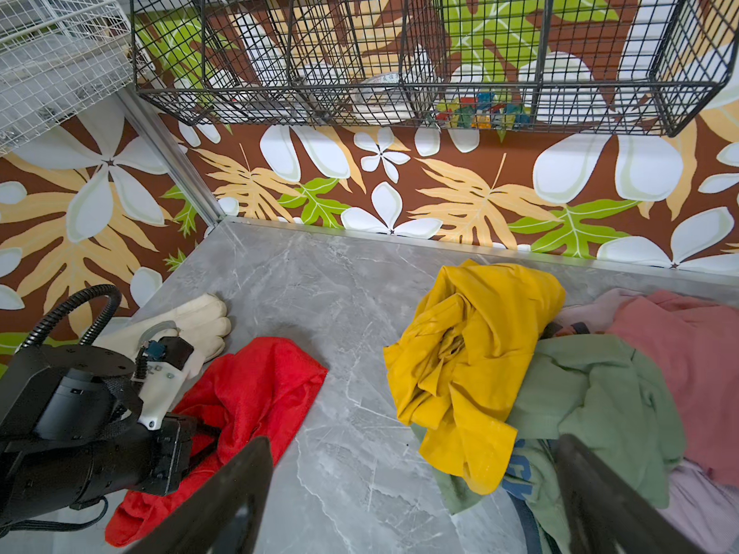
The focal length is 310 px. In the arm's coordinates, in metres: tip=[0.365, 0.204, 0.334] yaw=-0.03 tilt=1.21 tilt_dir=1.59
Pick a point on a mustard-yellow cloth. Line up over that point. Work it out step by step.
Mustard-yellow cloth: pixel (472, 345)
Where the gripper would land: (452, 542)
Offset right in the picture ≈ 0.042 m
Offset up in the picture ≈ 0.147 m
Picture right, in the arm's axes = (cos(yaw), sin(yaw)) = (cos(-0.03), sin(-0.03)) = (1.000, -0.030)
Picture up, in the arm's axes = (-sin(yaw), cos(yaw)) = (0.030, 1.000)
Move = offset right × picture right + offset up × picture up = 0.042 × (1.000, -0.030) + 0.147 × (0.030, 1.000) = (0.046, 0.146) m
Target = tip + move = (0.365, 0.204) + (0.046, 0.146) = (0.411, 0.350) m
Distance to move = √(0.046² + 0.146²) = 0.153 m
Lined up before the move (within 0.02 m)? 0.153 ≥ 0.02, so no
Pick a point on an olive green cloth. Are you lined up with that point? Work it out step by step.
Olive green cloth: pixel (602, 431)
Where the gripper would land: (452, 542)
Offset right in the picture ≈ 0.146 m
Offset up in the picture ≈ 0.063 m
Picture right, in the arm's axes = (cos(yaw), sin(yaw)) = (cos(-0.03), sin(-0.03)) = (1.000, -0.030)
Picture up, in the arm's axes = (-sin(yaw), cos(yaw)) = (0.030, 1.000)
Move = offset right × picture right + offset up × picture up = 0.146 × (1.000, -0.030) + 0.063 × (0.030, 1.000) = (0.148, 0.059) m
Target = tip + move = (0.365, 0.204) + (0.148, 0.059) = (0.513, 0.263) m
Distance to move = √(0.148² + 0.059²) = 0.159 m
Lined up (within 0.02 m)? 0.159 ≥ 0.02, so no
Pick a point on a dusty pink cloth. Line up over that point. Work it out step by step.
Dusty pink cloth: pixel (736, 373)
Where the gripper would land: (452, 542)
Offset right in the picture ≈ 0.307 m
Offset up in the picture ≈ 0.116 m
Picture right, in the arm's axes = (cos(yaw), sin(yaw)) = (cos(-0.03), sin(-0.03)) = (1.000, -0.030)
Picture up, in the arm's axes = (-sin(yaw), cos(yaw)) = (0.030, 1.000)
Move = offset right × picture right + offset up × picture up = 0.307 × (1.000, -0.030) + 0.116 × (0.030, 1.000) = (0.310, 0.107) m
Target = tip + move = (0.365, 0.204) + (0.310, 0.107) = (0.675, 0.311) m
Distance to move = √(0.310² + 0.107²) = 0.328 m
Lined up before the move (within 0.02 m)? 0.328 ≥ 0.02, so no
